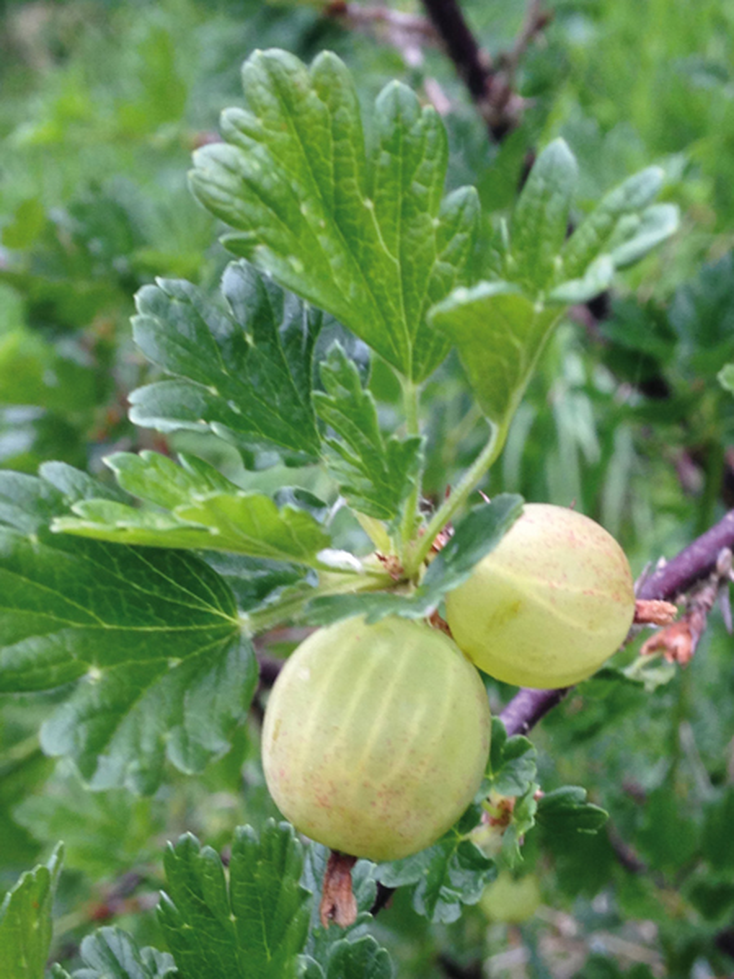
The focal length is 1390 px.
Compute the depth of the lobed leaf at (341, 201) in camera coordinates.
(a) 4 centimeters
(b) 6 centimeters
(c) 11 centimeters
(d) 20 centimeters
c
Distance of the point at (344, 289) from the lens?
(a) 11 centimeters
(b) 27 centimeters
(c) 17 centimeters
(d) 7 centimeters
a
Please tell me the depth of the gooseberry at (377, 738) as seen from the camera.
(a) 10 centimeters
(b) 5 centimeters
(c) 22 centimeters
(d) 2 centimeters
a
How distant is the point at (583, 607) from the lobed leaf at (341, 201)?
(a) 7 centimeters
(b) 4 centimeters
b
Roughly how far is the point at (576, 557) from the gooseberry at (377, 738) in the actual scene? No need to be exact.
2 centimeters
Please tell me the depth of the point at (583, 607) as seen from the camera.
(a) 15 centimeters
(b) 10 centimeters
b
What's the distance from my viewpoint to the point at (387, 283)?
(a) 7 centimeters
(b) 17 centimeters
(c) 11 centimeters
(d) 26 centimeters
c
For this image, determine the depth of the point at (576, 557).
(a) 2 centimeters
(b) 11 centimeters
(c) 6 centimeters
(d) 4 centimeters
b
